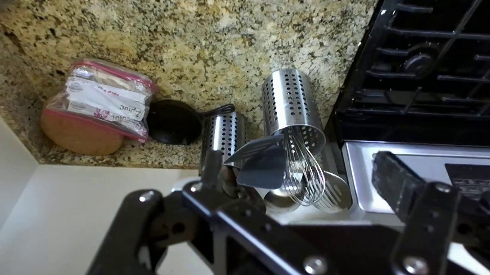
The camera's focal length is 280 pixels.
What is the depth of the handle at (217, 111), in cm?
73.1
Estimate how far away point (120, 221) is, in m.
0.094
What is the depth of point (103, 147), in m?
0.721
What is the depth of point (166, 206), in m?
0.111
